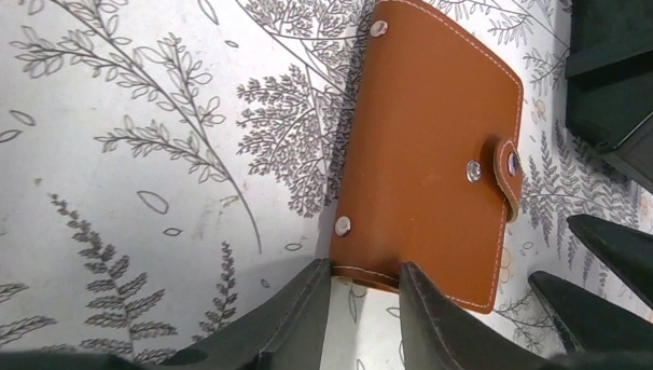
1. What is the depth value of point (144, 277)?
122 mm
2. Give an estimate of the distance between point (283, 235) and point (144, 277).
42 mm
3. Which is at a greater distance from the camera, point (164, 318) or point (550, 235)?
point (550, 235)
